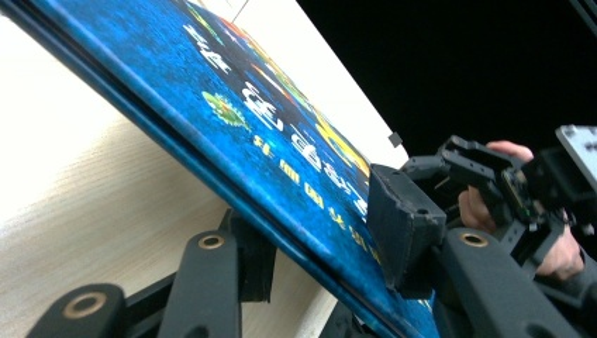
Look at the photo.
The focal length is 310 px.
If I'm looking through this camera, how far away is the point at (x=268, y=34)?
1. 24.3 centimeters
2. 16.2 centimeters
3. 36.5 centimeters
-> 3. 36.5 centimeters
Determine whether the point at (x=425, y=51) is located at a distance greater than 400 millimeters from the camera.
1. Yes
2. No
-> 1. Yes
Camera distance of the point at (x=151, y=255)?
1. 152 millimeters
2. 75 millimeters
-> 1. 152 millimeters
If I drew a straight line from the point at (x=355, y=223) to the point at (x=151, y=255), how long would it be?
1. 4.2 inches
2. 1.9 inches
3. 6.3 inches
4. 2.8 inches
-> 1. 4.2 inches
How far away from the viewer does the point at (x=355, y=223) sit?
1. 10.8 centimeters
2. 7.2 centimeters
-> 1. 10.8 centimeters
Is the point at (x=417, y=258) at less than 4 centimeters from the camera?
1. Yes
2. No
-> 2. No
